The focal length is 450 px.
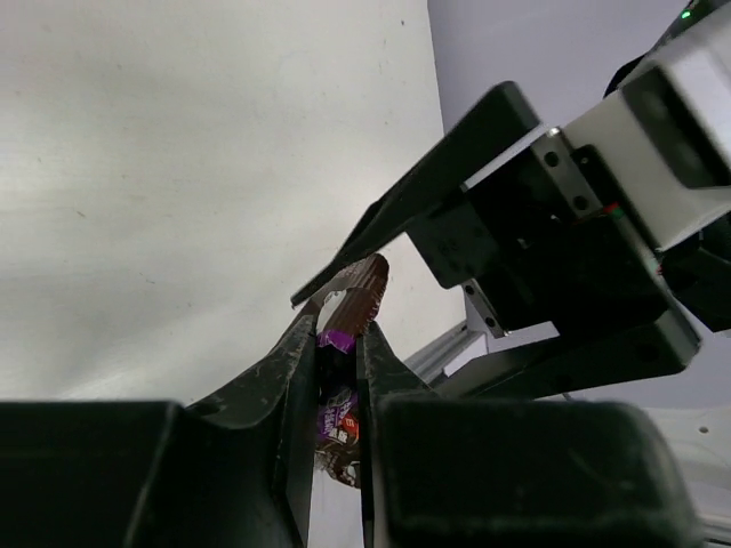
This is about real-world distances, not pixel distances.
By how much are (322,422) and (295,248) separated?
0.959ft

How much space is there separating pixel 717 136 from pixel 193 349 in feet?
0.99

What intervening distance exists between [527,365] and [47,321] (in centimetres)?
24.3

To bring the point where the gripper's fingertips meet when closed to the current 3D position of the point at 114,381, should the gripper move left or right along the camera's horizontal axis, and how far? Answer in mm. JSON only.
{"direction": "left", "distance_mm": 141}

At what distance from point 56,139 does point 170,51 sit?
0.11m

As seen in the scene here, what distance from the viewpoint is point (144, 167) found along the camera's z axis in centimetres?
29.2

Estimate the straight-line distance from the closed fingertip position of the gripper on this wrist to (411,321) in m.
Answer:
0.45

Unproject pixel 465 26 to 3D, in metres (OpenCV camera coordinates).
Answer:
(0.179, -0.415, 0.734)

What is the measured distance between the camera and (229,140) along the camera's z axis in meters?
0.35

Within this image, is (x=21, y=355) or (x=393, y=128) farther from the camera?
(x=393, y=128)

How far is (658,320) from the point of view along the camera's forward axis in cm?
15.3

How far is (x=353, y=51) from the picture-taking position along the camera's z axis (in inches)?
20.21

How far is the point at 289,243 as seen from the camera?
0.41 metres

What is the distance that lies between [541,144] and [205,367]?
0.860ft

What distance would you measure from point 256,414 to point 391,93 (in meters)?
0.58

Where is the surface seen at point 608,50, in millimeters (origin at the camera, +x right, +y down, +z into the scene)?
(363, -328, 639)

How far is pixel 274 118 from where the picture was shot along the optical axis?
0.40 meters

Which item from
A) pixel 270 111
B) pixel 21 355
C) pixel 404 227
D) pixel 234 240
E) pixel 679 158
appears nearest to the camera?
pixel 679 158

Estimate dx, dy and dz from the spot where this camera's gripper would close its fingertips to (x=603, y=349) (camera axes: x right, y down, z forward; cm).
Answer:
(9.7, 1.0, 1.5)

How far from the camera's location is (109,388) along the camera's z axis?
265 mm

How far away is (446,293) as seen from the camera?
27.30 inches

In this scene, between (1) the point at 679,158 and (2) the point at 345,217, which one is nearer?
(1) the point at 679,158

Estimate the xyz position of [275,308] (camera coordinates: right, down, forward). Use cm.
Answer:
(-7.0, 2.6, 38.6)

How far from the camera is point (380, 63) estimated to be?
0.56 m

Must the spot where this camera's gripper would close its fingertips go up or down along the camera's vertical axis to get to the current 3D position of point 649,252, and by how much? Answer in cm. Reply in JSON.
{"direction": "up", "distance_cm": 2.6}

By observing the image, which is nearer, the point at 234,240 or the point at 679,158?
the point at 679,158

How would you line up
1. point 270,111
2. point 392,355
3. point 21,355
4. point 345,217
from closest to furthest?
point 392,355
point 21,355
point 270,111
point 345,217
